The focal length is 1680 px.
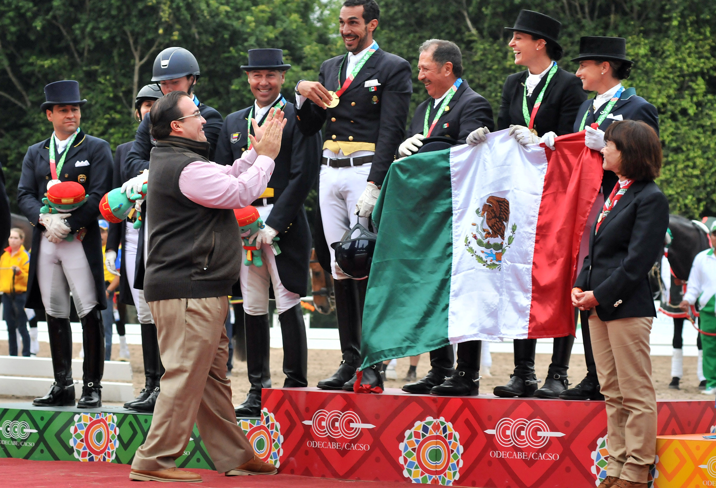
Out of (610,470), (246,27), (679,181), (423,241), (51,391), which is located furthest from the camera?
(246,27)

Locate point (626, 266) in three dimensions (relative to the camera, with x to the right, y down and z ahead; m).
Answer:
(1.40, 0.12, 8.78)

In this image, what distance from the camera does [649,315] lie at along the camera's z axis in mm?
8883

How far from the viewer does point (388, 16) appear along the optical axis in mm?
50844

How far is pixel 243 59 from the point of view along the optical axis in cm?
5075

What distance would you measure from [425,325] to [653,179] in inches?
82.7

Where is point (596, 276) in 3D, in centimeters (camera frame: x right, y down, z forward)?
(129, 18, 910)

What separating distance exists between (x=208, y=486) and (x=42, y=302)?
4593 mm

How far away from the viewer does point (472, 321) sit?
1040cm

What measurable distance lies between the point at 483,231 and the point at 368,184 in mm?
933

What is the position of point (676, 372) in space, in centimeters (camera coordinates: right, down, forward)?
(452, 182, 2384)

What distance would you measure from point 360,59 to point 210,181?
223cm

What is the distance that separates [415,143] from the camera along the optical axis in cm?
1094

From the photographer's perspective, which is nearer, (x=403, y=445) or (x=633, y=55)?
(x=403, y=445)

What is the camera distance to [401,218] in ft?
36.0

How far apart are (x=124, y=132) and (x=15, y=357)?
90.7 ft

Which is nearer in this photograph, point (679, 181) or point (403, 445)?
point (403, 445)

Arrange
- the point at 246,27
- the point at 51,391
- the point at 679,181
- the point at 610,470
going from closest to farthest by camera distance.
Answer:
the point at 610,470 → the point at 51,391 → the point at 679,181 → the point at 246,27

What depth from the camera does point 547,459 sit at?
956 centimetres

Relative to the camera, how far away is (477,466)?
9914 mm

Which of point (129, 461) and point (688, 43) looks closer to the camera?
point (129, 461)

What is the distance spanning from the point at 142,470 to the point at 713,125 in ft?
116

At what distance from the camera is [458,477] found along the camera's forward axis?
10.0m
